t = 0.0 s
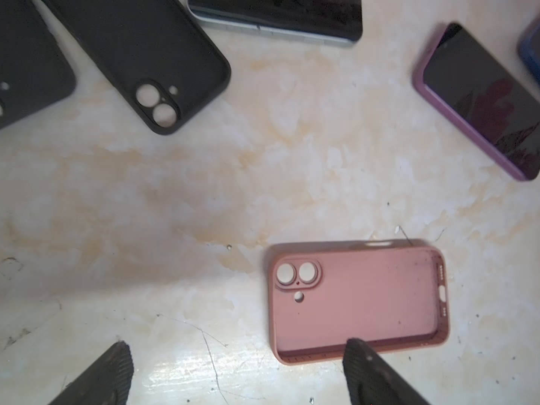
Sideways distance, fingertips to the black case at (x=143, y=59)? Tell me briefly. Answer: 0.064 m left or so.
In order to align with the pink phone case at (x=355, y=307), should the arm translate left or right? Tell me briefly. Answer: The pink phone case at (x=355, y=307)? right.
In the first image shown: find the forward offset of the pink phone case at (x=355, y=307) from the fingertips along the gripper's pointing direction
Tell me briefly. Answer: Around 0.085 m to go.
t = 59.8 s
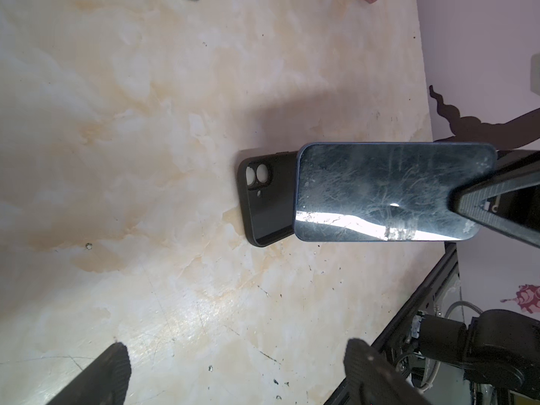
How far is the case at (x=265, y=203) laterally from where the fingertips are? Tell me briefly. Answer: Around 0.029 m right.
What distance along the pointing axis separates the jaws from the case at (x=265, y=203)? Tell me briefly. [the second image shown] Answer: 0.148 m or so.
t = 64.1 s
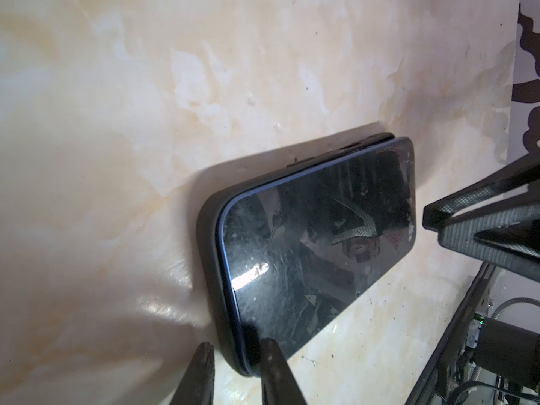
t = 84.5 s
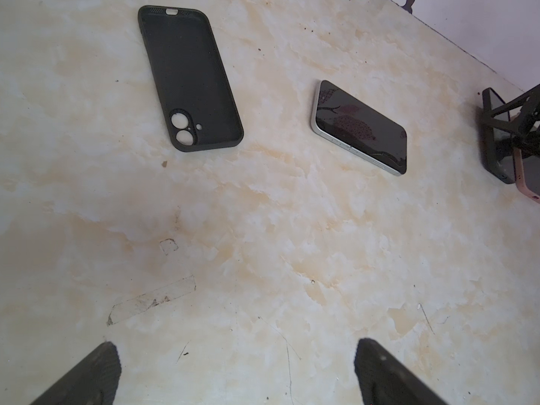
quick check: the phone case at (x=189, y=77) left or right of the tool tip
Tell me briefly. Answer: Left, that's it.
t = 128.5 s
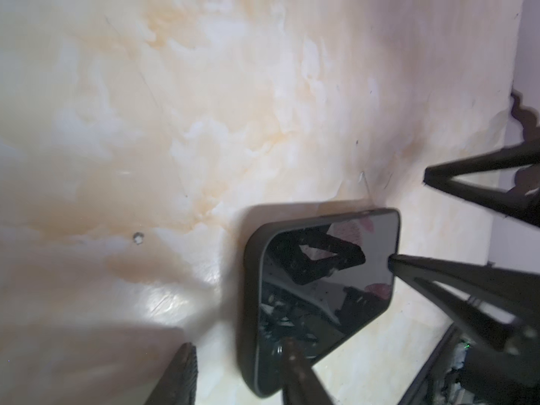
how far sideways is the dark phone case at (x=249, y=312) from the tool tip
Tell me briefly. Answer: Around 0.007 m right.
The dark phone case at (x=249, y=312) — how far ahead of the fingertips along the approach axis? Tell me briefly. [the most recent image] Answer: 0.016 m in the pointing direction.
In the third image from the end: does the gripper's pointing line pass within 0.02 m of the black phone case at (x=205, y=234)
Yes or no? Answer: no
